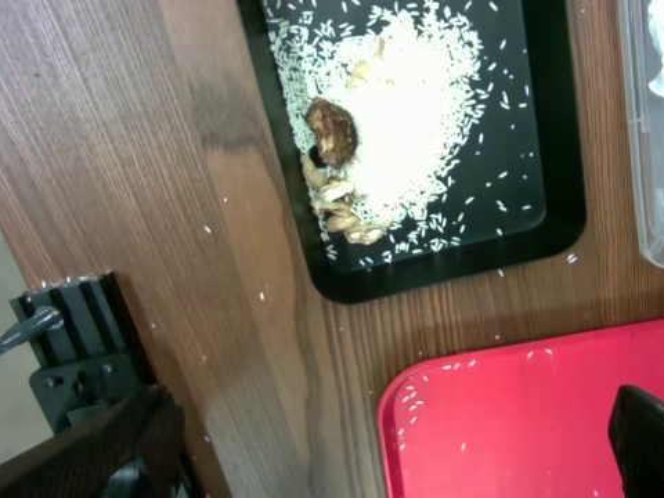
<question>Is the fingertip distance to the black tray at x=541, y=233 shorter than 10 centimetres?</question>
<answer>no</answer>
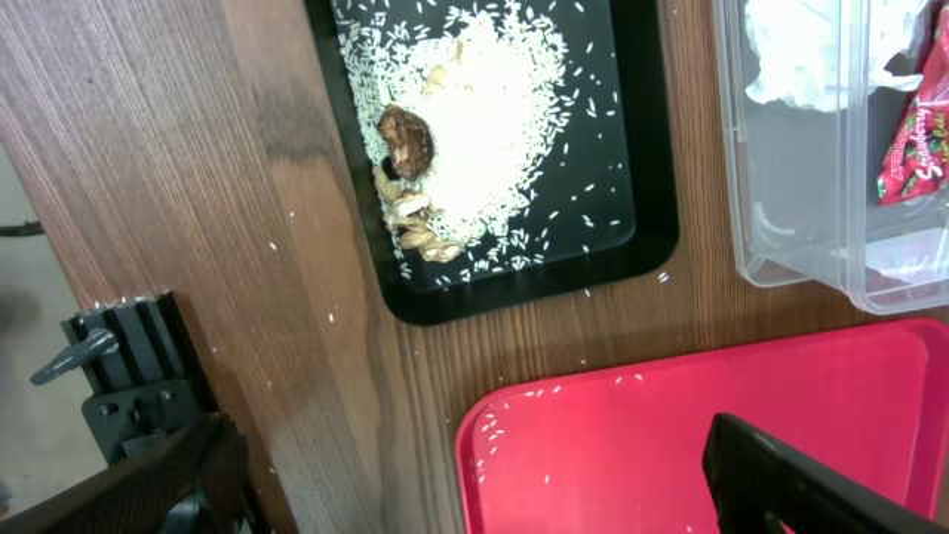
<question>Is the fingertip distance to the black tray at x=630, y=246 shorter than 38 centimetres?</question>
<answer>yes</answer>
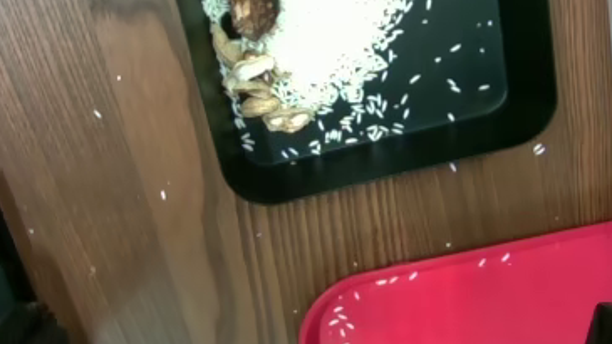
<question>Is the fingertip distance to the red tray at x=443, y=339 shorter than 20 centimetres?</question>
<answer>no</answer>
